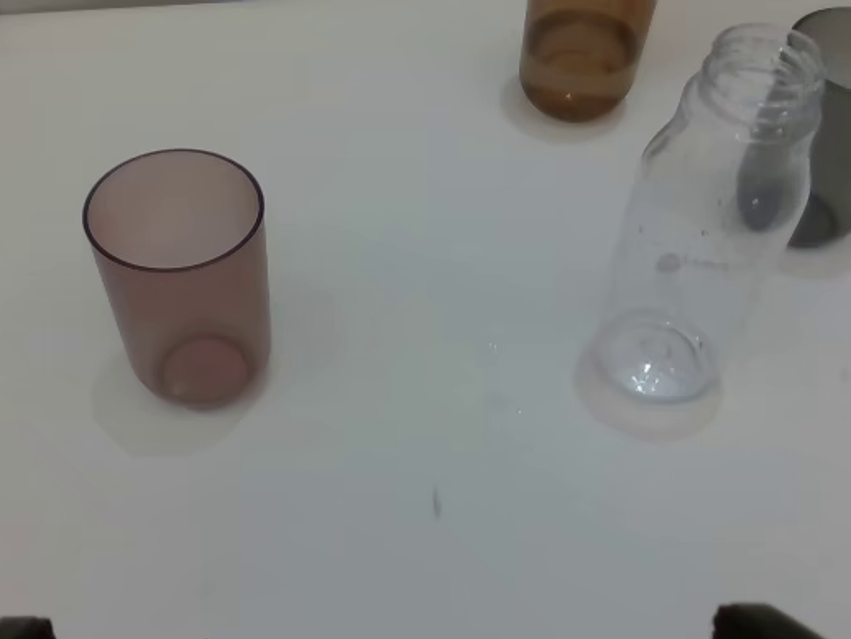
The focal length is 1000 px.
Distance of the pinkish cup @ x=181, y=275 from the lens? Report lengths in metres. 0.387 metres
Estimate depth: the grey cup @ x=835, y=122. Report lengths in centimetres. 45.6 centimetres
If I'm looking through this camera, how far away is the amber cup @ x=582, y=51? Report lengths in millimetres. 550 millimetres
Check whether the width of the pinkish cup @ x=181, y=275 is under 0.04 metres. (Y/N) N
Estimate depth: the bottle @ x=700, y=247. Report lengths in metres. 0.413 metres
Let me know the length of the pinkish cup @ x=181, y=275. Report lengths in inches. 4.5 inches
